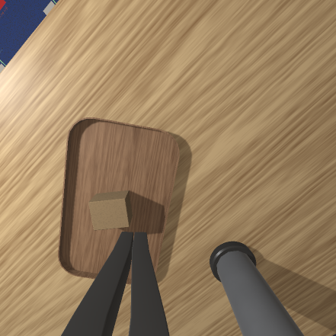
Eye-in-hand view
1. Is the box at [110, 210] inside 200 millimetres of the manipulator's finger tips?
1. No
2. Yes
1.
